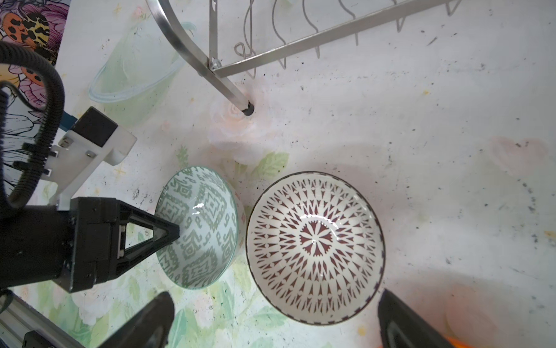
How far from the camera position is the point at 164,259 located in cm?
22.5

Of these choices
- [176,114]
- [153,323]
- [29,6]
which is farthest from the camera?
[29,6]

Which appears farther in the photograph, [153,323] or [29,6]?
[29,6]

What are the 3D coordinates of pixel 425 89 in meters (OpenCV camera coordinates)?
(0.145, -0.077, 0.211)

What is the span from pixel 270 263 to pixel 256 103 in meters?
0.186

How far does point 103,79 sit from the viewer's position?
0.414 m

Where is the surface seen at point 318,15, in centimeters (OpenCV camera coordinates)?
(4.9, -18.2, 26.7)

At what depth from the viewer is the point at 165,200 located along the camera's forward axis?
0.239 metres

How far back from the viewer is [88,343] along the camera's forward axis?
320 millimetres

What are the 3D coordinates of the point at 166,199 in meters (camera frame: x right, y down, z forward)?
(-0.130, 0.028, 0.239)

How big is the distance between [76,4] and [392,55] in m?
0.699

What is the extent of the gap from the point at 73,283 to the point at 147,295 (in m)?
0.169

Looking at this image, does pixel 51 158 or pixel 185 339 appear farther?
pixel 185 339

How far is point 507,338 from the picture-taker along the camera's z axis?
0.160 m

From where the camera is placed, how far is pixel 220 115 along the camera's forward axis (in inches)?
11.62

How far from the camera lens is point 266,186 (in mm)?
254

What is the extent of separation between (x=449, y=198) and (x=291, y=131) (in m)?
0.167

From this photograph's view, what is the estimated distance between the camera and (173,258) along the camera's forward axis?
9.07 inches

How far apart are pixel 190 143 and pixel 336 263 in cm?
24.8

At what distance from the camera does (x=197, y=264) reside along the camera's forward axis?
0.230 meters

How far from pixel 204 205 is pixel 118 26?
42.4cm

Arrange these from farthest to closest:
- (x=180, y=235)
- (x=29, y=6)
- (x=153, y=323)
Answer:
1. (x=29, y=6)
2. (x=180, y=235)
3. (x=153, y=323)

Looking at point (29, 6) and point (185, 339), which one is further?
point (29, 6)
